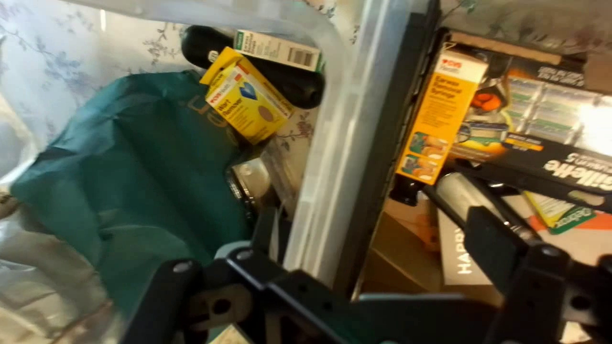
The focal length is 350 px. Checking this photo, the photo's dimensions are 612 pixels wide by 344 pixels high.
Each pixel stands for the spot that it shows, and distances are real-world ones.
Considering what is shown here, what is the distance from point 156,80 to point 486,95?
0.391m

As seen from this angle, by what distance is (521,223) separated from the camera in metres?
0.398

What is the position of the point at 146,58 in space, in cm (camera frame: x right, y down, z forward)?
(-22.7, -16.2, 48.8)

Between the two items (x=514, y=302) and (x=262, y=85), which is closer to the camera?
(x=514, y=302)

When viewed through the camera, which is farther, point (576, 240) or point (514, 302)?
point (576, 240)

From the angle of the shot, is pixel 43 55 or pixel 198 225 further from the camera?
pixel 43 55

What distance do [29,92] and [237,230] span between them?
0.418 meters

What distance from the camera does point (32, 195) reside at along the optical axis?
0.864 ft

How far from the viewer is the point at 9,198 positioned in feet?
0.886

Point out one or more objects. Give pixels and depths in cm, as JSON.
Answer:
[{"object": "orange box", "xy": [437, 119], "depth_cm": 35.0}, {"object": "teal bag", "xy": [144, 166], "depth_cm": 32.6}]

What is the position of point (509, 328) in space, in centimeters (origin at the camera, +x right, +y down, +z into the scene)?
(4.3, 3.3, 7.5)

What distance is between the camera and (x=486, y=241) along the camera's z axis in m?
0.142

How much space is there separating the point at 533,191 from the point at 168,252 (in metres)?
0.372

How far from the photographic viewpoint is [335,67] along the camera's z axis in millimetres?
185

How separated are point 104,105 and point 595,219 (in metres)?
0.544

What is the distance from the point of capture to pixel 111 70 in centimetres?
50.7

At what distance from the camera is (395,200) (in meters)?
0.465

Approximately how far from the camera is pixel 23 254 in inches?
9.68
